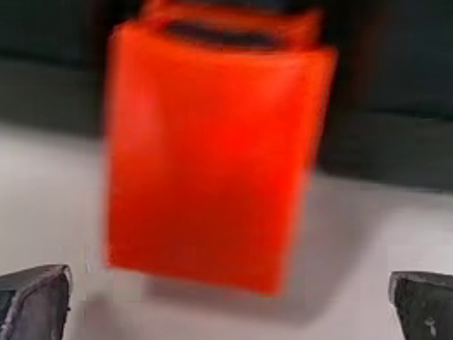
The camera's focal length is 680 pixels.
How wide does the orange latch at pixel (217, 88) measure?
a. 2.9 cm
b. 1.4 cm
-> a
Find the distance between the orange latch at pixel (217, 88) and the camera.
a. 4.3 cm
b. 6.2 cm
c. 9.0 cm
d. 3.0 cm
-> c
